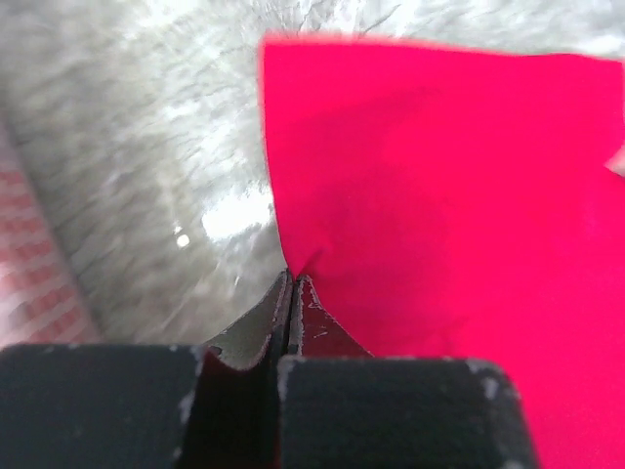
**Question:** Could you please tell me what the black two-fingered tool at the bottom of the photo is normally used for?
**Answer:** It is normally used for gripping and picking up objects.

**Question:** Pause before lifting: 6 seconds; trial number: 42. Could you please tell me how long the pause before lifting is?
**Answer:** The pause before lifting is 6 seconds.

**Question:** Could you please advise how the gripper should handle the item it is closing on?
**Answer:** Pinch it gently by the edge and lift slowly so that it doesn't slip or bunch up.

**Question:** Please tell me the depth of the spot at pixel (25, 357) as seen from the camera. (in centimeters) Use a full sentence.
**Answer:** From the viewpoint of this photo, the spot at pixel (25, 357) is 3.3 centimetres away.

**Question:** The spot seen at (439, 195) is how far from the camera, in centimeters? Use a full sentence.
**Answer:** The estimated depth of the spot seen at (439, 195) from the camera is 18.1 centimetres.

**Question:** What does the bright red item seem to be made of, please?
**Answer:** It seems to be made of soft fabric.

